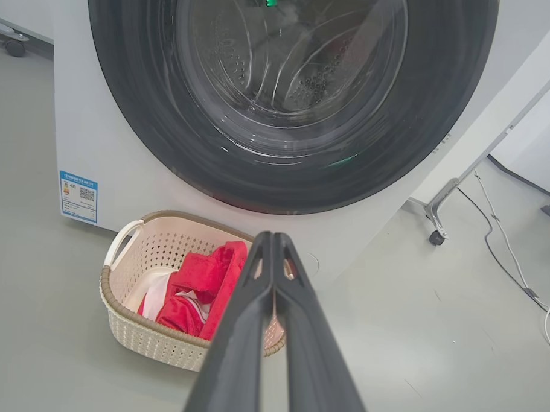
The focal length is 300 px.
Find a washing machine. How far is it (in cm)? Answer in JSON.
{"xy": [264, 94], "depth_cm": 43.2}
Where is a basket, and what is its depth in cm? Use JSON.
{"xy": [175, 233], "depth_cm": 50.3}
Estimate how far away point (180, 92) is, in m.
0.38
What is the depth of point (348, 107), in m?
0.42
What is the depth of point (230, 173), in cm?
41.9
